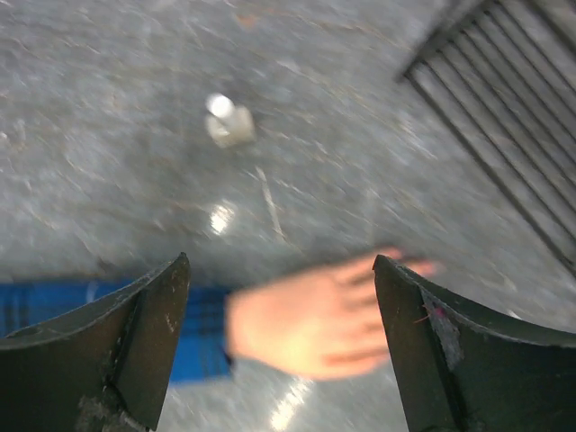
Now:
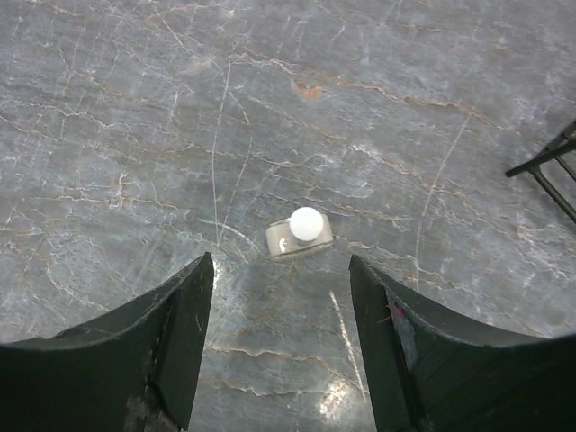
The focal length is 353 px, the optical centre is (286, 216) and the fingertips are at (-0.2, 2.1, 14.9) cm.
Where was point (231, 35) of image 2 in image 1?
out of view
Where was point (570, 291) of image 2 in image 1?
[438, 168]
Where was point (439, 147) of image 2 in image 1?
[345, 61]
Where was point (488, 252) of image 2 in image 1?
[377, 140]
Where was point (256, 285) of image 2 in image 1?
[207, 163]
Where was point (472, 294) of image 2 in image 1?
[363, 171]
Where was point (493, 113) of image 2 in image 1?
[390, 33]
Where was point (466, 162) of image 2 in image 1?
[365, 72]
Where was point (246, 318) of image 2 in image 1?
[199, 185]
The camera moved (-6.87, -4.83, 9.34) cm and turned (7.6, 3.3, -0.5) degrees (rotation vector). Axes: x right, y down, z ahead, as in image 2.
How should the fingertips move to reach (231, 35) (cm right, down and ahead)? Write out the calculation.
In image 1: out of view, so can't triangulate
Depth: about 24.9 cm
Right of the camera = (x - centre x) * depth / focal length = (231 - 286) * 24.9 / 353 = -3.9 cm
Down from the camera = (y - centre y) * depth / focal length = (35 - 216) * 24.9 / 353 = -12.8 cm
From the fingertips = (right, down, depth) - fingertips = (-3.9, -12.8, 24.9) - (-0.2, 2.1, 14.9) = (-3.7, -14.9, 10.0) cm
Between the fingers? no
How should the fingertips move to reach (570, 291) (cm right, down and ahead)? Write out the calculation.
In image 1: (438, 168)
Lens distortion: small
Corrected for the turn = (438, 168) rotated by (-7.6, -3.3, 0.5) degrees = (413, 217)
Shift in x = 413 - 570 = -157 px
Pixels from centre = 413 - 286 = 127 px
Depth = (focal length * move right - pixels from centre * move ahead) / shift = (353 * (-6.87) - 127 * 9.34) / (-157) = (-2425.11 - 1186.18) / (-157) = -3611.29 / (-157) = 23.0 cm
Right of the camera: about 18.7 cm
Down from the camera: about 4.9 cm
From the fingertips = (right, down, depth) - fingertips = (18.7, 4.9, 23.0) - (-0.2, 2.1, 14.9) = (18.9, 2.8, 8.1) cm
Between the fingers? no
